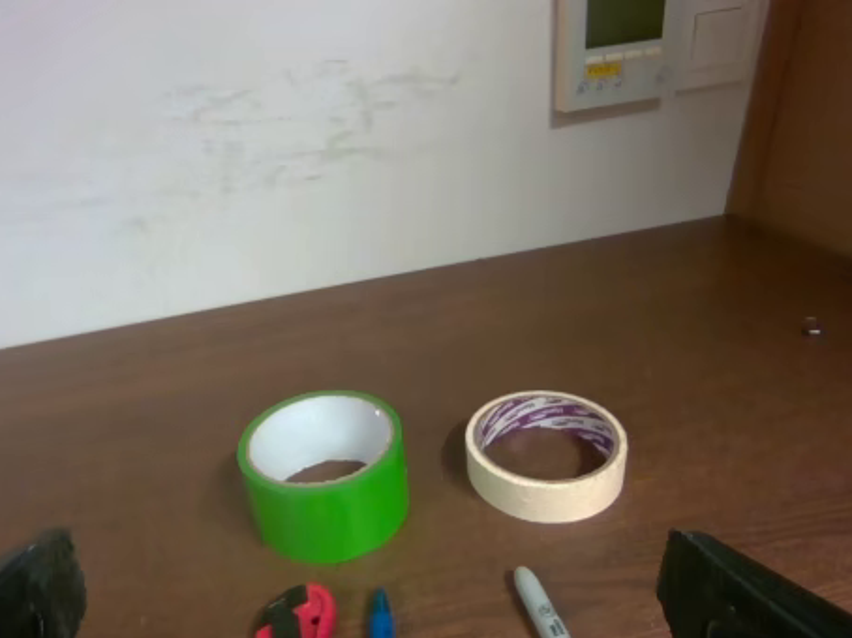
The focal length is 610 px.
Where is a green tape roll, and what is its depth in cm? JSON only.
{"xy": [325, 522], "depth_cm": 30.6}
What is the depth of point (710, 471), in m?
0.35
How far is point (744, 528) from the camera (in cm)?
31.0
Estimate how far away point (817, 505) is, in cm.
31.7
